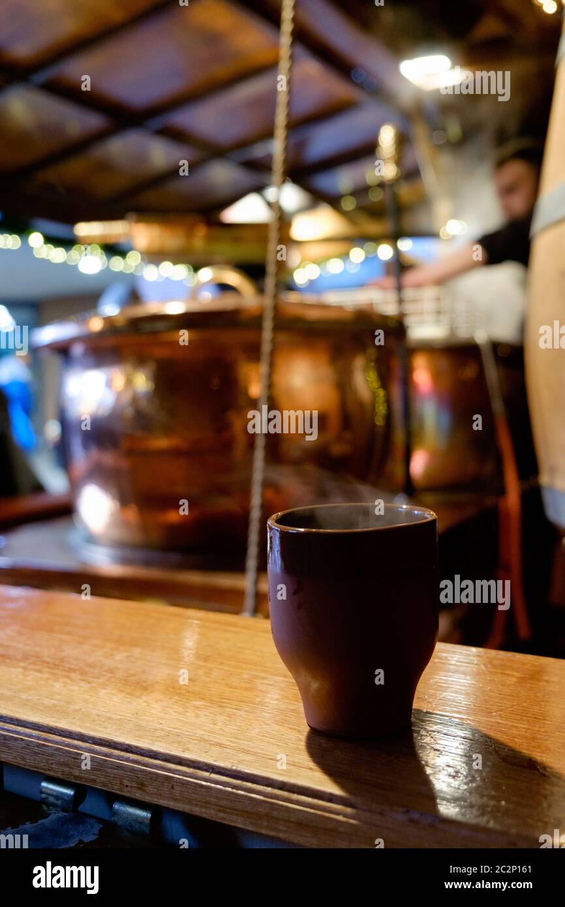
Input: Figure out the length of the copper pot lid at <200, 318>. [meters]
Output: 0.68 metres
Input: Quick check: width of the copper pot at <201, 410>? [meters]
Output: 0.66 metres
Input: How far back from the lens is the copper pot lid at <200, 318>? [meters]
Output: 1.96 metres
